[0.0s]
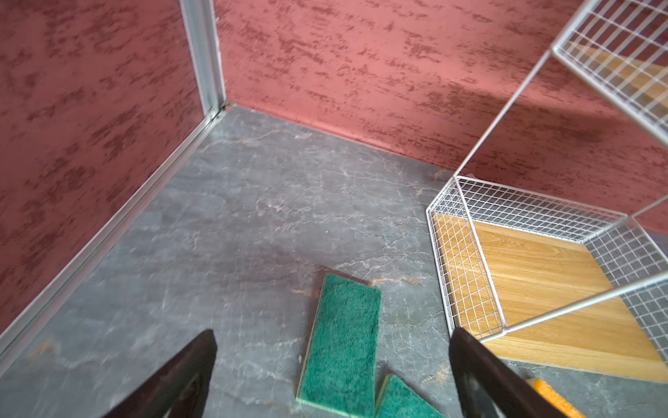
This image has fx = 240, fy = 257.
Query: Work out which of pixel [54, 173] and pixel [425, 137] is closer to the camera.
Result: Pixel [54, 173]
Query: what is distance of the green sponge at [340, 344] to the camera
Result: Approximately 24.0 centimeters
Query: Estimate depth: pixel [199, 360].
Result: Approximately 8.4 centimeters
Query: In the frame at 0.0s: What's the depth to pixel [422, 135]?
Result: Approximately 47.7 centimeters
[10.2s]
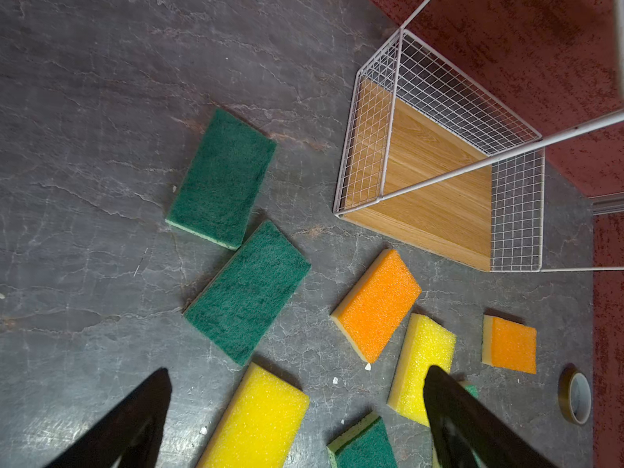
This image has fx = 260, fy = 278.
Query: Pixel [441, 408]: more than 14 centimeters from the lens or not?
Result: No
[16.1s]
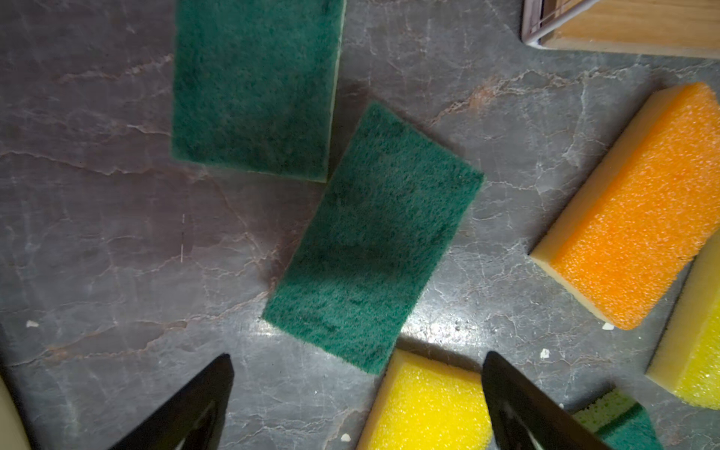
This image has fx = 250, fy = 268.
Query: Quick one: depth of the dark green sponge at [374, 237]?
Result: Approximately 12.8 centimeters
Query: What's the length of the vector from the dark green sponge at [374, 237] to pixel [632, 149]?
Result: Approximately 15.0 centimeters
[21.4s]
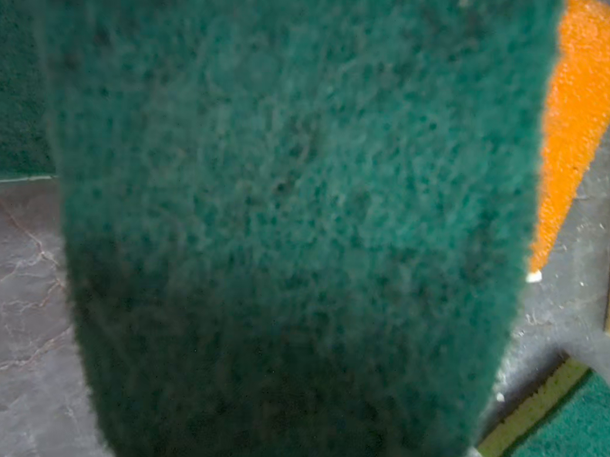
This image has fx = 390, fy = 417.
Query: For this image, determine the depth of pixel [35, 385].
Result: Approximately 18.6 centimeters
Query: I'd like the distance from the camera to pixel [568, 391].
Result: Approximately 20.7 centimeters
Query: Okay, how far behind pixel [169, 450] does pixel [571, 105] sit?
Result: Approximately 12.3 centimeters
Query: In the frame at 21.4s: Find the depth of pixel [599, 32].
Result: Approximately 18.2 centimeters
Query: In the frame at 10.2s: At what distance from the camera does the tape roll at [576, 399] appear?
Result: Approximately 54.5 centimeters
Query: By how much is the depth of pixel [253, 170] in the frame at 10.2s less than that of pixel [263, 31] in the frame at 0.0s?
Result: 13.0 centimeters
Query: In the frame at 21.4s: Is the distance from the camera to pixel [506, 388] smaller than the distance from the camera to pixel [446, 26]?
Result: No
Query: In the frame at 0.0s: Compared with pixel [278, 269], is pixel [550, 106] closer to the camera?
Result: No
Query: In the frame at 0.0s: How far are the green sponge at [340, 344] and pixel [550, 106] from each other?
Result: Approximately 48.1 centimeters
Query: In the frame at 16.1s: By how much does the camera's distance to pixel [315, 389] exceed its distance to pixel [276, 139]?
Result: Approximately 4.5 centimeters
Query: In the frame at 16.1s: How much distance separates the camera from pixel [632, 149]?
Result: Approximately 13.9 centimeters
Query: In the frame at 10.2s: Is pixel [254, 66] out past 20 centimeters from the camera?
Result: Yes
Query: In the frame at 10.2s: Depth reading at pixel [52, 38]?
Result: Approximately 21.2 centimeters
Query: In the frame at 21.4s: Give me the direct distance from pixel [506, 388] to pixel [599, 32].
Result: Approximately 16.8 centimeters
